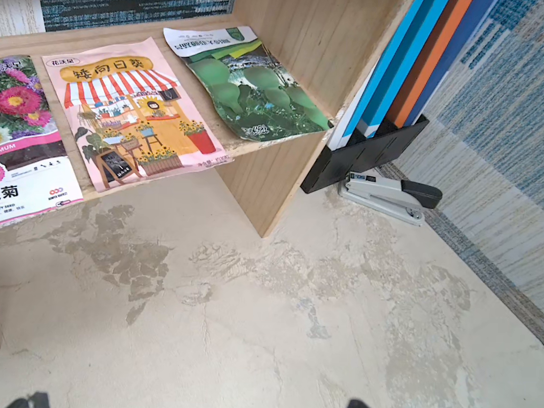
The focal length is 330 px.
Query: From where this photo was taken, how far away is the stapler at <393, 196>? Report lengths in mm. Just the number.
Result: 622
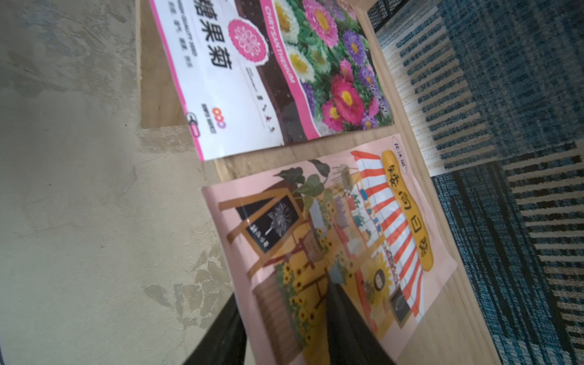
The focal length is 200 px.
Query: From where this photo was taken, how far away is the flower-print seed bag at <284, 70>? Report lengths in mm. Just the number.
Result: 119
